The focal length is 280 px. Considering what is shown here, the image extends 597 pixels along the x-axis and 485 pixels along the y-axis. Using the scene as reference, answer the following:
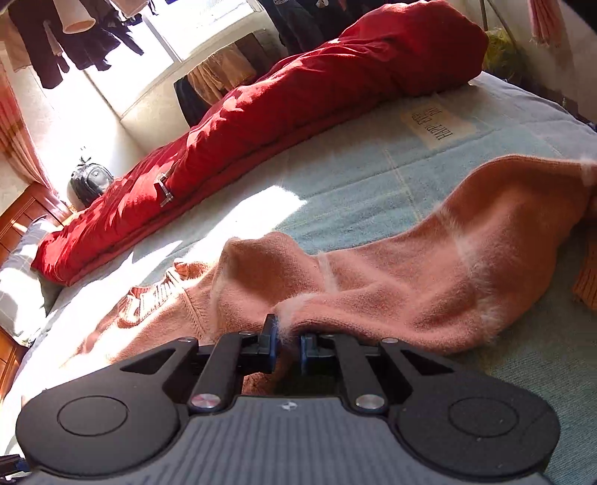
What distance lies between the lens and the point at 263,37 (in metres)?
1.220

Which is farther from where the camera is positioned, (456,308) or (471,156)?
(471,156)

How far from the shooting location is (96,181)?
1.504 m

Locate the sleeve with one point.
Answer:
(586,277)

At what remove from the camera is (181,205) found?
0.431m

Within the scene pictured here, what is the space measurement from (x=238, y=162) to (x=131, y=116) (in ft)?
7.881

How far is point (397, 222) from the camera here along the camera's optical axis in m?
0.201

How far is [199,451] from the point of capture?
0.134 ft

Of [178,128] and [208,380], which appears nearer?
[208,380]

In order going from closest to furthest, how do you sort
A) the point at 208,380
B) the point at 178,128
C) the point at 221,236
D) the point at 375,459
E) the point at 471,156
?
1. the point at 375,459
2. the point at 208,380
3. the point at 471,156
4. the point at 221,236
5. the point at 178,128

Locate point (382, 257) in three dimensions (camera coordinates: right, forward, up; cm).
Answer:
(5.3, 15.5, 0.0)

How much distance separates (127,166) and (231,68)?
135.7 cm

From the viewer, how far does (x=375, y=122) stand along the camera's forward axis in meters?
0.322

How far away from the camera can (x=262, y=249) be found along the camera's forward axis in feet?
0.574

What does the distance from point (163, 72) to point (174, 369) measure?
246.5 centimetres

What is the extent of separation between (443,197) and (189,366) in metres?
0.206

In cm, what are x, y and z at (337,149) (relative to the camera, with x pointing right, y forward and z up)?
(5.8, 31.9, 13.1)

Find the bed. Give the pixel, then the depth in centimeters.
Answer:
(373,175), 25.2 centimeters

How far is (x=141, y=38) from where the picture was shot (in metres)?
1.505
